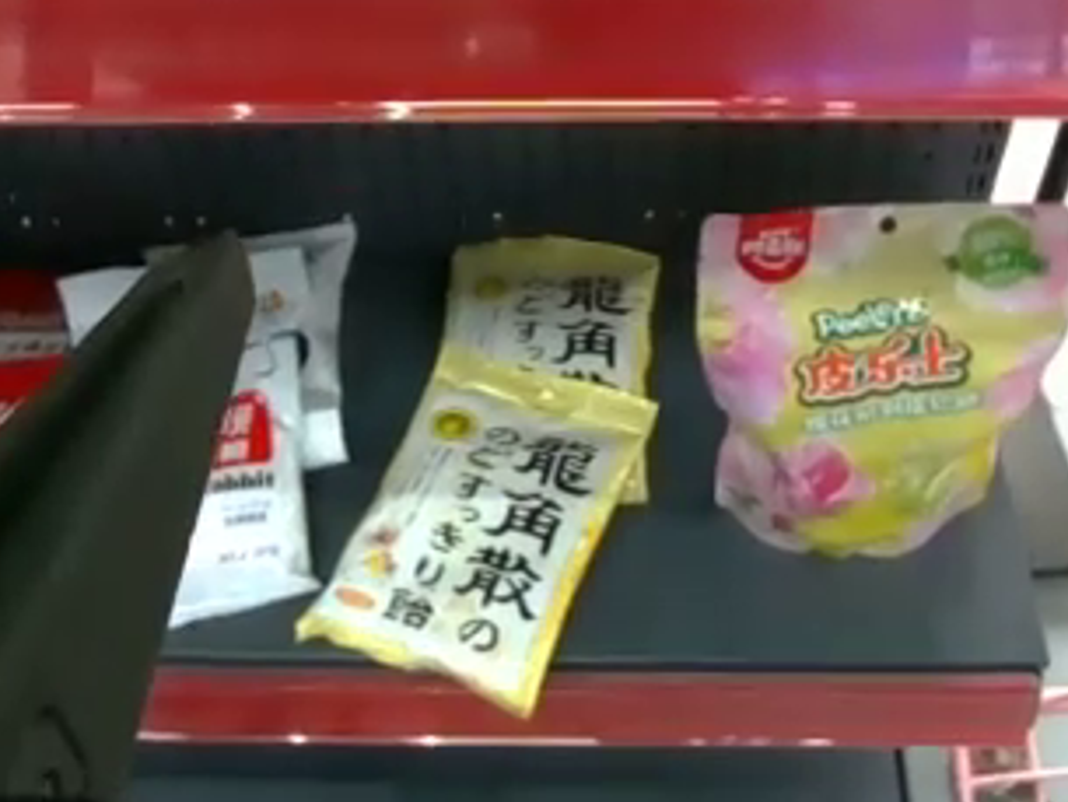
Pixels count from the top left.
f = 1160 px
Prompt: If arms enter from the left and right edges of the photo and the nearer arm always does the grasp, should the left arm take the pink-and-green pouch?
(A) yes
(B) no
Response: B

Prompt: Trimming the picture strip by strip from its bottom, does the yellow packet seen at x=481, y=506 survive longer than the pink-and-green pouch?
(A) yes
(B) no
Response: B

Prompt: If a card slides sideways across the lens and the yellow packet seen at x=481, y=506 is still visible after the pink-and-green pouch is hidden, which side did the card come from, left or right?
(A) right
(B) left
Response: A

